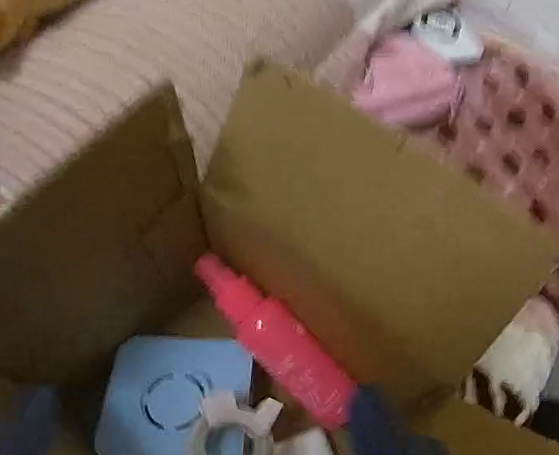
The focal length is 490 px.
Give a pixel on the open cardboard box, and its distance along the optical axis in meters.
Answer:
[373, 206], 0.189 meters

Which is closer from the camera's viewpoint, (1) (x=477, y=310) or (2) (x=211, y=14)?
(1) (x=477, y=310)

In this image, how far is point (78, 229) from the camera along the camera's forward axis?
0.180 meters

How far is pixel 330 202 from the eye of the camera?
19.8 centimetres

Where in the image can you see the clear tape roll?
(232, 443)

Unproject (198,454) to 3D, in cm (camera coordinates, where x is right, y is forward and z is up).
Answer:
(-3.9, 23.1, -11.6)

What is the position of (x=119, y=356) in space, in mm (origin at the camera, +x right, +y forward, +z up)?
(-90, 261, -73)

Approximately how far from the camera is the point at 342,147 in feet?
0.625

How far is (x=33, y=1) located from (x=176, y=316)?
272 millimetres

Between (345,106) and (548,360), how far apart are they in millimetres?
264

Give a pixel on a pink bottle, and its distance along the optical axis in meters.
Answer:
(285, 351), 0.260 meters

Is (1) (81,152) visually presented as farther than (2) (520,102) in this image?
No

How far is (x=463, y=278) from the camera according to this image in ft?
0.576

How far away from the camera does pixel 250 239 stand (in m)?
0.233

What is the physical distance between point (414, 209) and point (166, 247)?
124mm

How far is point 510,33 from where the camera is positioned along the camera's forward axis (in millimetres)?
465

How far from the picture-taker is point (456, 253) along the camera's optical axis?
176mm

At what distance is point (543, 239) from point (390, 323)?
0.237 ft

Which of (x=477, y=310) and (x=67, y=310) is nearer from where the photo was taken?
(x=477, y=310)

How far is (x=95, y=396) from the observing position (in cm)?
26.8
